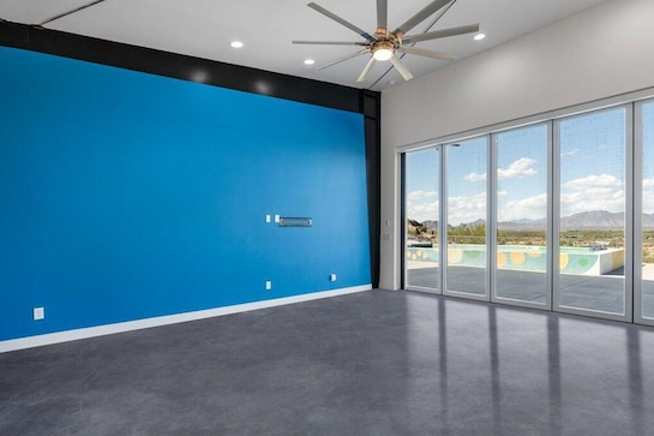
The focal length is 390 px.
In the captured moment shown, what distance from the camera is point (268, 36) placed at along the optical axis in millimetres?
5559

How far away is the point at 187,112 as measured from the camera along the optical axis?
5.92 meters

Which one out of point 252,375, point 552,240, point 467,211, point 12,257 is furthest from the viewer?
point 467,211

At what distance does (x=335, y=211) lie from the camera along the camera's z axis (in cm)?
735

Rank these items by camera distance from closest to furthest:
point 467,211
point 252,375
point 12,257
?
point 252,375
point 12,257
point 467,211

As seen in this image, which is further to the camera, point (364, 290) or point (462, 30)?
point (364, 290)

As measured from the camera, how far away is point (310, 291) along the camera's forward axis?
23.0ft

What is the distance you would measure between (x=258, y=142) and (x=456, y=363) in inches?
180

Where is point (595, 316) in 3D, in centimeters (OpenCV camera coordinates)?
(363, 133, 507)

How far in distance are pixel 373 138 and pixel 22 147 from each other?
5598 mm

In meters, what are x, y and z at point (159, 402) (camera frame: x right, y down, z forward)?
(-1.24, 1.37, 2.95)

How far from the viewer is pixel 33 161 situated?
4.83m

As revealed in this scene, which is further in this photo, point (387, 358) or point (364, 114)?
point (364, 114)

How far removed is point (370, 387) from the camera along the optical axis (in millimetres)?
3094

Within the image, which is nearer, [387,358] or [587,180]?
[387,358]

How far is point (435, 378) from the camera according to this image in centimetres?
321

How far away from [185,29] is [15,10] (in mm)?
1770

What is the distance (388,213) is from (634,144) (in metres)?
4.16

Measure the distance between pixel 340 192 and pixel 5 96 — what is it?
483cm

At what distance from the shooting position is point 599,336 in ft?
14.0

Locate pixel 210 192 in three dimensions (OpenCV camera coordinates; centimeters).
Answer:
(-174, -37, 605)

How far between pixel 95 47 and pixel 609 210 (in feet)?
23.3

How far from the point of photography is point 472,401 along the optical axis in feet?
9.09
